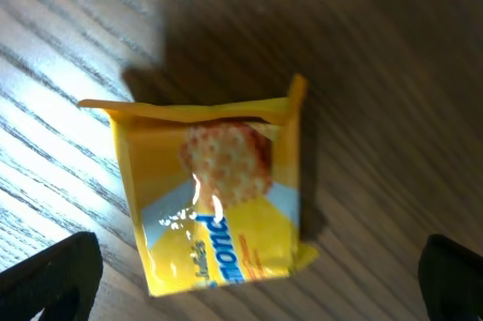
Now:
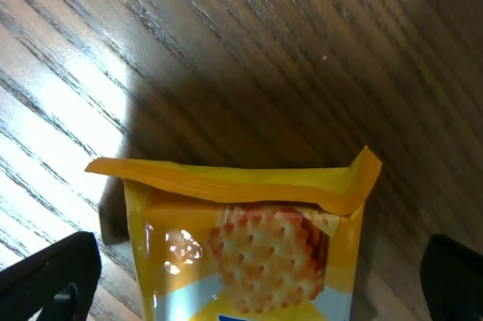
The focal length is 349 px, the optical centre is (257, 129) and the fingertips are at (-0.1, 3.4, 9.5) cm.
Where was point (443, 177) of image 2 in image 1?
[365, 100]
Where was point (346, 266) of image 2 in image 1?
[289, 165]
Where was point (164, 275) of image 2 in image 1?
[148, 189]
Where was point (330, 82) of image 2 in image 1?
[267, 29]
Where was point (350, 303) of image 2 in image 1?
[296, 197]
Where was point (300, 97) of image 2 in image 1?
[244, 43]
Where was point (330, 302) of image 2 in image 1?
[280, 195]
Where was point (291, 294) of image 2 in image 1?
[248, 191]
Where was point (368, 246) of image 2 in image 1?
[313, 164]
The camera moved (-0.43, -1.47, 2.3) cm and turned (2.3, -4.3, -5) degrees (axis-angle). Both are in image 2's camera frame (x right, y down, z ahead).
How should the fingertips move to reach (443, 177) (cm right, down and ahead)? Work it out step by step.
In image 1: (365, 100)
Lens distortion: small
Corrected for the turn = (365, 100) rotated by (-2.3, 4.3, 5) degrees = (396, 124)
Parallax in y = 124 - 177 = -53 px
Pixels from centre = 124 - 129 = -5 px
Depth = (focal length * move down - pixels from centre * move ahead) / parallax = (349 * (-1.47) - (-5) * 2.3) / (-53) = (-513.03 - (-11.5)) / (-53) = -501.53 / (-53) = 9.5 cm
Right of the camera = (x - centre x) * depth / focal length = (443 - 257) * 9.5 / 349 = 5.1 cm
Down from the camera = (y - centre y) * depth / focal length = (177 - 129) * 9.5 / 349 = 1.3 cm
From the fingertips = (right, down, depth) - fingertips = (5.1, 1.3, 9.5) - (-0.1, 3.4, 9.5) = (5.2, -2.1, 0.0) cm
Between the fingers? no
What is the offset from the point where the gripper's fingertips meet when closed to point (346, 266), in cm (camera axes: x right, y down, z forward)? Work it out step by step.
In image 1: (289, 165)
Lens distortion: small
Corrected for the turn = (289, 165) rotated by (-2.3, 4.3, 5) degrees = (312, 183)
Parallax in y = 183 - 266 = -83 px
Pixels from centre = 183 - 129 = 54 px
Depth = (focal length * move down - pixels from centre * move ahead) / parallax = (349 * (-1.47) - 54 * 2.3) / (-83) = (-513.03 - 124.2) / (-83) = -637.23 / (-83) = 7.7 cm
Right of the camera = (x - centre x) * depth / focal length = (346 - 257) * 7.7 / 349 = 2.0 cm
Down from the camera = (y - centre y) * depth / focal length = (266 - 129) * 7.7 / 349 = 3.0 cm
From the fingertips = (right, down, depth) - fingertips = (2.0, 3.0, 7.7) - (-0.1, 3.4, 9.5) = (2.1, -0.4, -1.8) cm
Between the fingers? maybe
